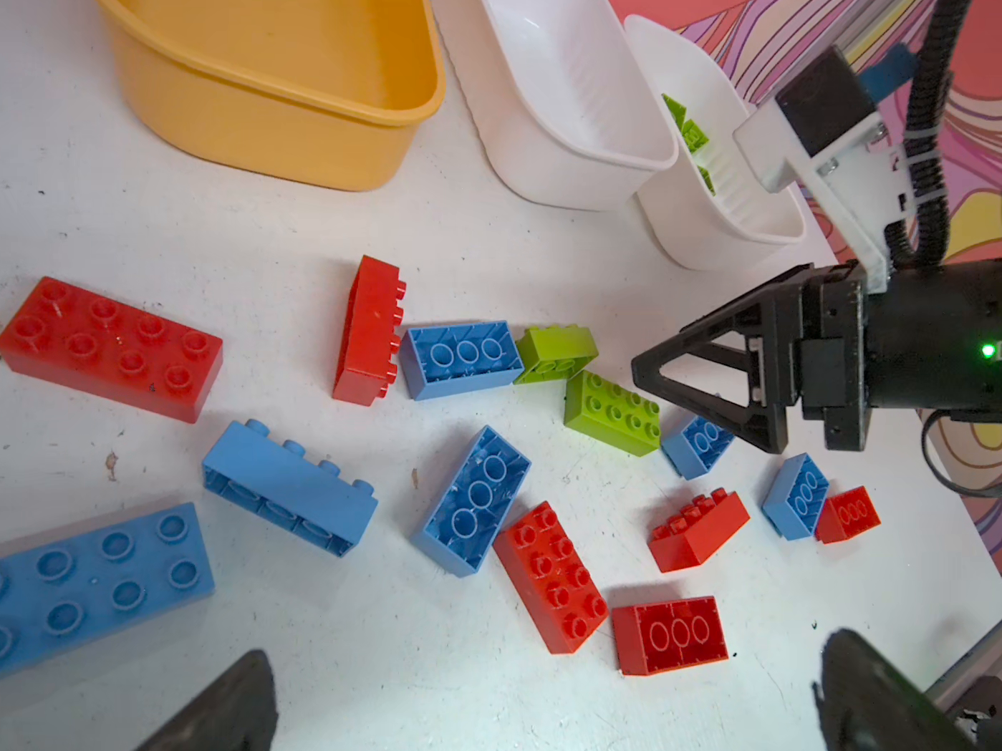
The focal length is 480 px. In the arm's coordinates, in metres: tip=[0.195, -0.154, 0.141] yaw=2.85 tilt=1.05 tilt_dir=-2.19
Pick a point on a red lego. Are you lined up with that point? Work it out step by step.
Red lego: at (81, 340)
Where the gripper would land if lowered vertically: (341, 685)
Gap right in the image: about -0.117 m
Gap up in the image: about 0.108 m
Image right, in the arm's axes = (cos(yaw), sin(yaw)) = (cos(2.85), sin(2.85)) = (-0.958, 0.287)
Image up, in the arm's axes = (-sin(yaw), cos(yaw)) = (-0.287, -0.958)
Move = gap right * image right + gap up * image up = -0.117 * (-0.958, 0.287) + 0.108 * (-0.287, -0.958) = (0.081, -0.137) m
Target = tip + move = (0.195, -0.154) + (0.081, -0.137) = (0.276, -0.291) m
Length of the move = sqrt(0.081^2 + (-0.137)^2) = 0.159 m
Lined up (within 0.02 m)? 0.159 >= 0.02, so no
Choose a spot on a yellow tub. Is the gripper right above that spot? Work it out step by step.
Yellow tub: at (267, 104)
Where the gripper would land if lowered vertically: (341, 685)
Gap right in the image: about -0.081 m
Gap up in the image: about 0.223 m
Image right, in the arm's axes = (cos(yaw), sin(yaw)) = (cos(2.85), sin(2.85)) = (-0.958, 0.287)
Image up, in the arm's axes = (-sin(yaw), cos(yaw)) = (-0.287, -0.958)
Move = gap right * image right + gap up * image up = -0.081 * (-0.958, 0.287) + 0.223 * (-0.287, -0.958) = (0.014, -0.237) m
Target = tip + move = (0.195, -0.154) + (0.014, -0.237) = (0.209, -0.391) m
Length of the move = sqrt(0.014^2 + (-0.237)^2) = 0.237 m
Lined up (within 0.02 m)? 0.237 >= 0.02, so no
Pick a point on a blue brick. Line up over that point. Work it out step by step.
Blue brick: at (33, 603)
Where the gripper would land if lowered vertically: (341, 685)
Gap right in the image: about -0.102 m
Gap up in the image: about 0.022 m
Image right, in the arm's axes = (cos(yaw), sin(yaw)) = (cos(2.85), sin(2.85)) = (-0.958, 0.287)
Image up, in the arm's axes = (-sin(yaw), cos(yaw)) = (-0.287, -0.958)
Move = gap right * image right + gap up * image up = -0.102 * (-0.958, 0.287) + 0.022 * (-0.287, -0.958) = (0.091, -0.050) m
Target = tip + move = (0.195, -0.154) + (0.091, -0.050) = (0.286, -0.204) m
Length of the move = sqrt(0.091^2 + (-0.050)^2) = 0.104 m
Lined up to begin with (within 0.02 m)? 0.104 >= 0.02, so no
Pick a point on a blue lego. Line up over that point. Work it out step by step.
Blue lego: at (468, 516)
Where the gripper would land if lowered vertically: (341, 685)
Gap right in the image: about 0.044 m
Gap up in the image: about 0.066 m
Image right, in the arm's axes = (cos(yaw), sin(yaw)) = (cos(2.85), sin(2.85)) = (-0.958, 0.287)
Image up, in the arm's axes = (-sin(yaw), cos(yaw)) = (-0.287, -0.958)
Move = gap right * image right + gap up * image up = 0.044 * (-0.958, 0.287) + 0.066 * (-0.287, -0.958) = (-0.061, -0.051) m
Target = tip + move = (0.195, -0.154) + (-0.061, -0.051) = (0.134, -0.205) m
Length of the move = sqrt((-0.061)^2 + (-0.051)^2) = 0.080 m
Lined up to begin with (within 0.02 m)? 0.080 >= 0.02, so no
